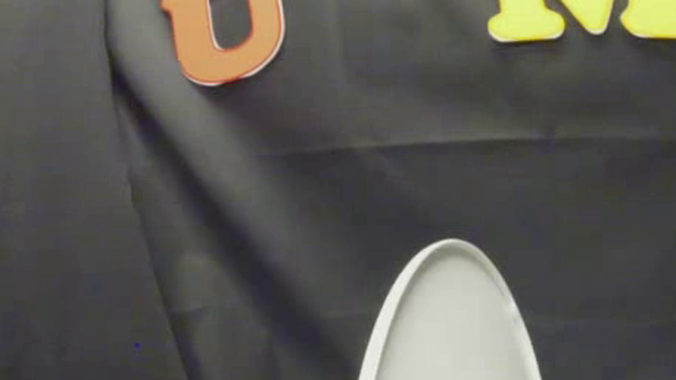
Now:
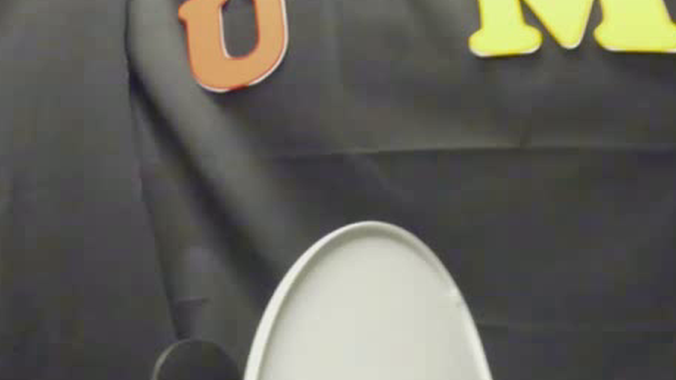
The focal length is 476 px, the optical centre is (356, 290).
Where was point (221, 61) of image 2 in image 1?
[211, 53]
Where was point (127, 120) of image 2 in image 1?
[111, 119]
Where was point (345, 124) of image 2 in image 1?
[352, 116]
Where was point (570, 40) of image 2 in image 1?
[595, 25]
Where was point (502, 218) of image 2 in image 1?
[526, 213]
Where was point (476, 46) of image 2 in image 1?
[495, 31]
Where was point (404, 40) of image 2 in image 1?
[414, 25]
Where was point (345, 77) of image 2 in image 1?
[350, 66]
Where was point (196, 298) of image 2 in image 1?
[195, 307]
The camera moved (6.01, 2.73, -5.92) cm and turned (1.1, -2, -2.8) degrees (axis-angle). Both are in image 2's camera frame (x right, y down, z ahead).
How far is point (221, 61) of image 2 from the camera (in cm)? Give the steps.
Same point in image 1: (211, 53)
Lens distortion: too large to triangulate
Depth by eye ~ 91.7 cm
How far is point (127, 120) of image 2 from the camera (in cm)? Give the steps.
Same point in image 1: (111, 119)
Lens distortion: too large to triangulate
Depth by eye ~ 99.9 cm
